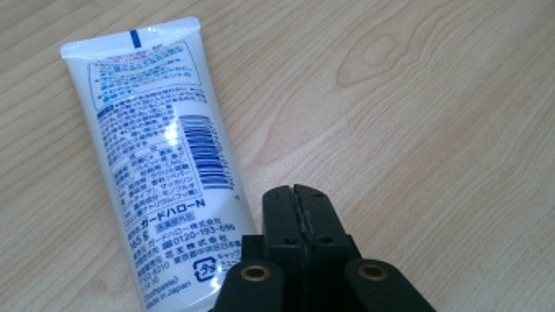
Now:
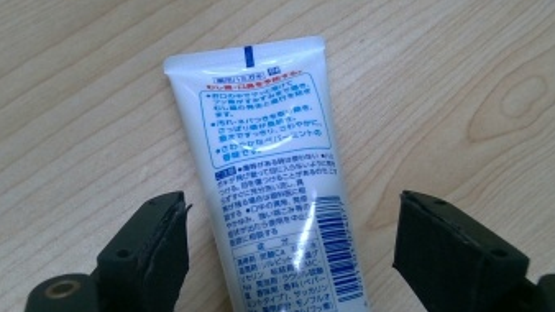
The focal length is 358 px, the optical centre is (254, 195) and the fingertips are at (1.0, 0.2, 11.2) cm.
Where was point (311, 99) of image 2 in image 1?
[183, 55]
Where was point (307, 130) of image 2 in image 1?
[178, 73]
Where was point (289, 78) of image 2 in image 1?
[168, 47]
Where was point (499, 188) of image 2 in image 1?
[374, 118]
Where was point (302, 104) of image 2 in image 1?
[175, 58]
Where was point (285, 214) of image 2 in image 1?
[155, 129]
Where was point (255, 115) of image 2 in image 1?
[135, 72]
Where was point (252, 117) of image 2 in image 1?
[132, 73]
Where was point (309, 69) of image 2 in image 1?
[185, 39]
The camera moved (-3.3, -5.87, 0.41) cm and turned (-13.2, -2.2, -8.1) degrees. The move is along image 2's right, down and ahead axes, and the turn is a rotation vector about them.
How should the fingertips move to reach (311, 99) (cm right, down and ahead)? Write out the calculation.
In image 1: (183, 55)
Lens distortion: small
Corrected for the turn = (183, 55) rotated by (13.2, 2.2, 8.1) degrees = (218, -59)
Disparity in y = -59 − 99 = -158 px
Pixels from centre = -59 − 195 = -254 px
Depth = (focal length × move down − pixels from centre × move ahead) ÷ disparity = (358 × (-5.87) − (-254) × 0.41) ÷ (-158) = (-2101.46 − (-104.14)) ÷ (-158) = -1997.32 ÷ (-158) = 12.6 cm
Right of the camera = (x − centre x) × depth ÷ focal length = (311 − 254) × 12.6 ÷ 358 = 2.0 cm
Down from the camera = (y − centre y) × depth ÷ focal length = (99 − 195) × 12.6 ÷ 358 = -3.4 cm
Offset = (right, down, depth) − fingertips = (2.0, -3.4, 12.6) − (1.0, 0.2, 11.2) = (1.0, -3.6, 1.4) cm
Would the fingertips close on that exact spot? no
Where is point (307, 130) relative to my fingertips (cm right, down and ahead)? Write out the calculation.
In image 1: (178, 73)
Lens distortion: small
Corrected for the turn = (178, 73) rotated by (13.2, 2.2, 8.1) degrees = (210, -37)
Disparity in y = -37 − 130 = -167 px
Pixels from centre = -37 − 195 = -232 px
Depth = (focal length × move down − pixels from centre × move ahead) ÷ disparity = (358 × (-5.87) − (-232) × 0.41) ÷ (-167) = (-2101.46 − (-95.12)) ÷ (-167) = -2006.34 ÷ (-167) = 12.0 cm
Right of the camera = (x − centre x) × depth ÷ focal length = (307 − 254) × 12.0 ÷ 358 = 1.8 cm
Down from the camera = (y − centre y) × depth ÷ focal length = (130 − 195) × 12.0 ÷ 358 = -2.2 cm
Offset = (right, down, depth) − fingertips = (1.8, -2.2, 12.0) − (1.0, 0.2, 11.2) = (0.8, -2.4, 0.8) cm
Would the fingertips close on that exact spot? no
